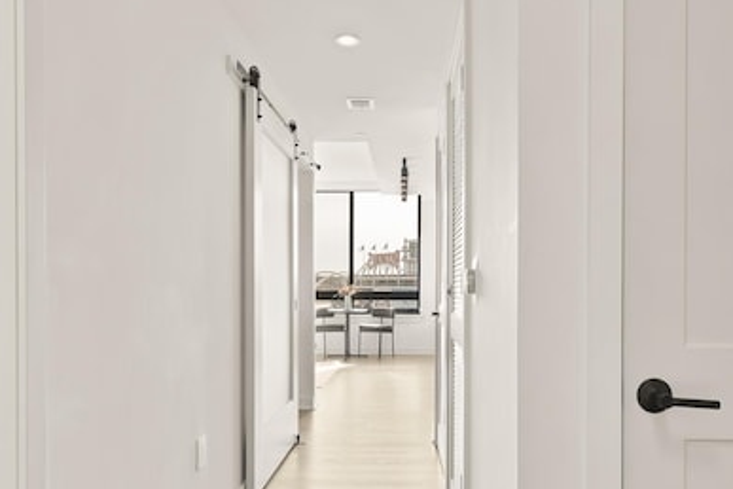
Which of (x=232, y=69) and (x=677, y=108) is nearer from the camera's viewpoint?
(x=677, y=108)

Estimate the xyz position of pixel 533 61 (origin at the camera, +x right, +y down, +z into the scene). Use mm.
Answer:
(331, -359, 1334)

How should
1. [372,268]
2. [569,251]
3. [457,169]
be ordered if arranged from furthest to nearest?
1. [372,268]
2. [457,169]
3. [569,251]

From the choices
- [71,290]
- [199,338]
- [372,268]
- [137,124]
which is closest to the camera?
[71,290]

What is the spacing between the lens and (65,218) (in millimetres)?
1739

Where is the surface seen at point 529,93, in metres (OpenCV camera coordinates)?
(0.32, -0.29, 1.33)

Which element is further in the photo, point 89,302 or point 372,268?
point 372,268

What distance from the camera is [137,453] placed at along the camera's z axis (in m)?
2.13

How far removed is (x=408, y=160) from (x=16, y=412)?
5992mm

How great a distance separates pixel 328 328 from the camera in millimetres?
10492

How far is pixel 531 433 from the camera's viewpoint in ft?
4.21

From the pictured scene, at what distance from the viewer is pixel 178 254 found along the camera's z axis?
8.40 ft

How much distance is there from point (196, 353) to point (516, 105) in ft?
6.04

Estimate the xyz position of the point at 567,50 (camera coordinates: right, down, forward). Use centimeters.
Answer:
(40, -38, 133)

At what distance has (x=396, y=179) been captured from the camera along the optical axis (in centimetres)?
862

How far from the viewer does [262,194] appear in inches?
154

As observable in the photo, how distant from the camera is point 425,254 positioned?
1058 centimetres

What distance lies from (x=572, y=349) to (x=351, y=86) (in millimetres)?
3501

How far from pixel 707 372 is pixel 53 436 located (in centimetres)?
151

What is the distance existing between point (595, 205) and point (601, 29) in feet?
1.13

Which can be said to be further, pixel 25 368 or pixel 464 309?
pixel 464 309

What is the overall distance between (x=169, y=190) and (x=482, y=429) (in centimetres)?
140

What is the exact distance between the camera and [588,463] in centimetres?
127
